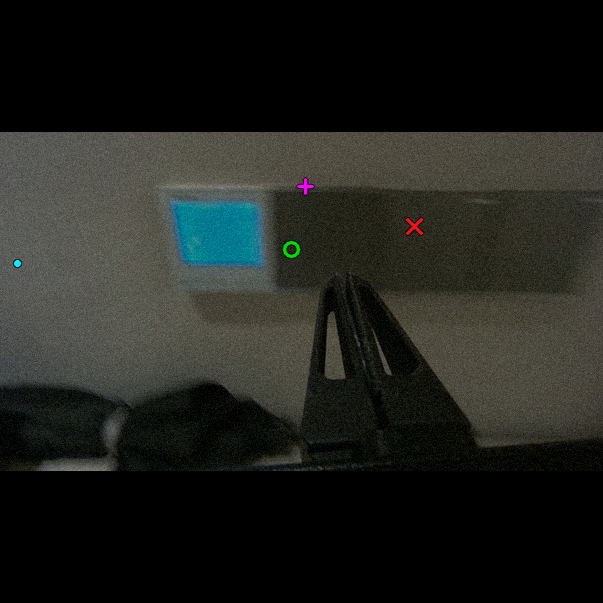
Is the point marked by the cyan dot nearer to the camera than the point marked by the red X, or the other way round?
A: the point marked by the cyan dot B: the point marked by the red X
B
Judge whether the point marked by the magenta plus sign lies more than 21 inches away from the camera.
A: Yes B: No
B
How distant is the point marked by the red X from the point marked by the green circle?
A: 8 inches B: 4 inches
B
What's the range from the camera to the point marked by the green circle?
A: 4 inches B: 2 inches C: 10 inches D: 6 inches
C
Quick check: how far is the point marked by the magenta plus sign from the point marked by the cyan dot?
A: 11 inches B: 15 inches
A
